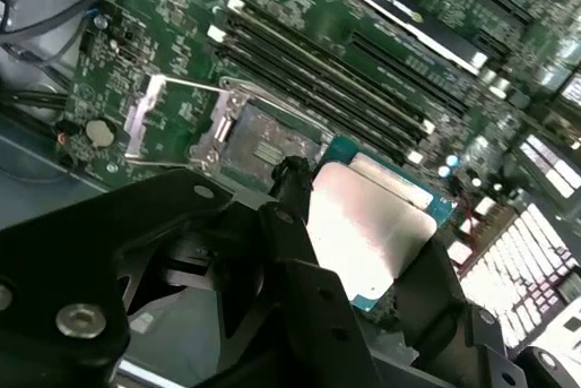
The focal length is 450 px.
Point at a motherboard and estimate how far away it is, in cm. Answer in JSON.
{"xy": [215, 79], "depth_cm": 30.4}
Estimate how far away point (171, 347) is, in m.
0.27
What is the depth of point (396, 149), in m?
0.31
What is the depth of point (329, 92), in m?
0.30
